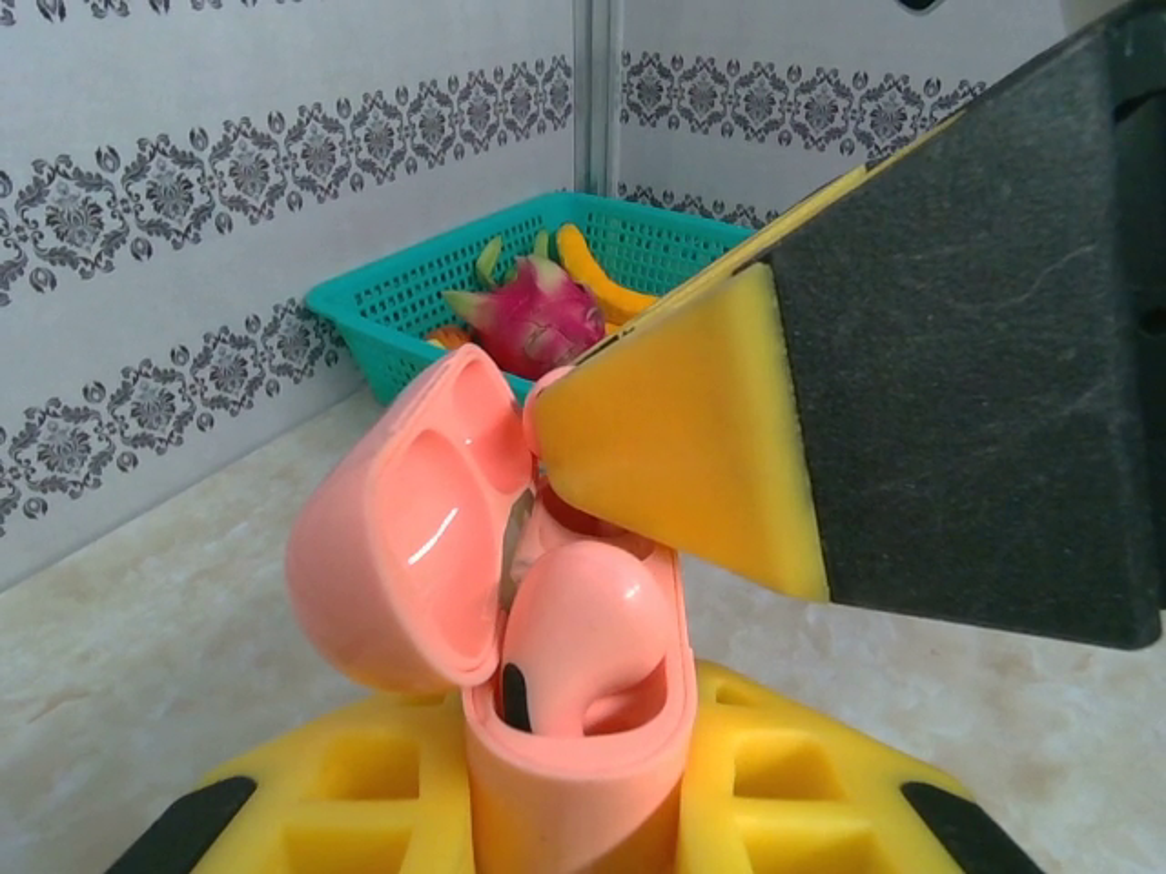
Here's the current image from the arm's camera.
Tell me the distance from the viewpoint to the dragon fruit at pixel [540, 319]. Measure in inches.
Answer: 22in
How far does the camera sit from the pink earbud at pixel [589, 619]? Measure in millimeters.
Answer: 61mm
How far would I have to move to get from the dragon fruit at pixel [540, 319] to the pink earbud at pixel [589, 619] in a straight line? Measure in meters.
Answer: 0.51m
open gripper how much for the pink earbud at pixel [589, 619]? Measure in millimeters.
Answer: 14mm
